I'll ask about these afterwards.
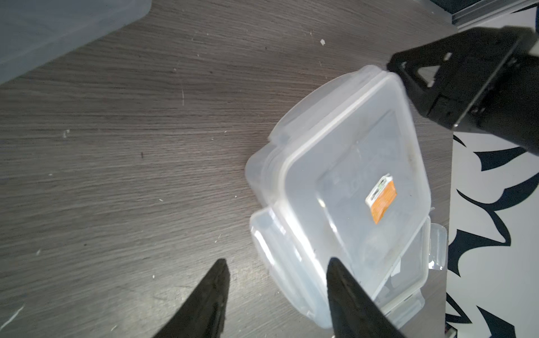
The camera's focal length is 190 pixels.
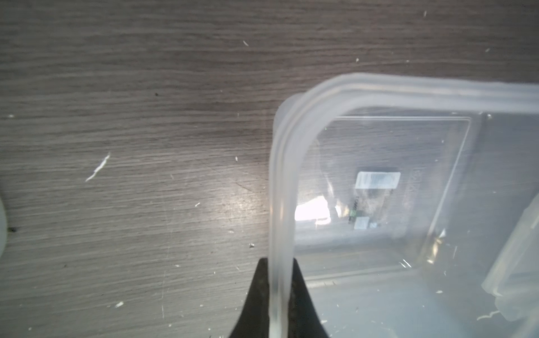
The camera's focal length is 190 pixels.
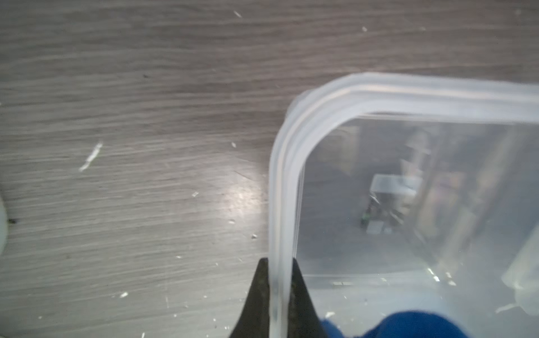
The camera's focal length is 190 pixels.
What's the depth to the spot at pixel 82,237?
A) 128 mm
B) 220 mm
A
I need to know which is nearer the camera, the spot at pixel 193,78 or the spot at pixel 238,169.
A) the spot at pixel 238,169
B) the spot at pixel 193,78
B
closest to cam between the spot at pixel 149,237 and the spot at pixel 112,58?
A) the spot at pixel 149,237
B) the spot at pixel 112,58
B
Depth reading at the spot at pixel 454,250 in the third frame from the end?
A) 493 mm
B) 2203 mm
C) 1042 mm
A
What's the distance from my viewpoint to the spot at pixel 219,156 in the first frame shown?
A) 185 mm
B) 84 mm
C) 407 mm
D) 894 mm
A
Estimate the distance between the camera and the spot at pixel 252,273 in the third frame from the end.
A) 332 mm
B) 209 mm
B
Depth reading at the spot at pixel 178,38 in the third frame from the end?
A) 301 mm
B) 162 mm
B
